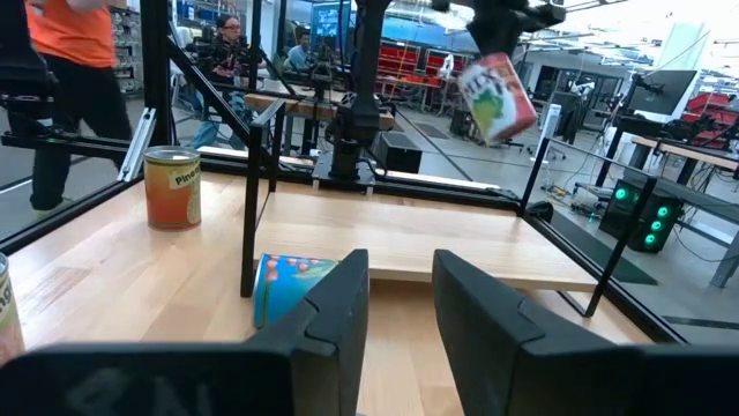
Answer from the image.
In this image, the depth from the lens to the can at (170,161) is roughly 45.7 centimeters.
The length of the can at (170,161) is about 11.0 centimeters.
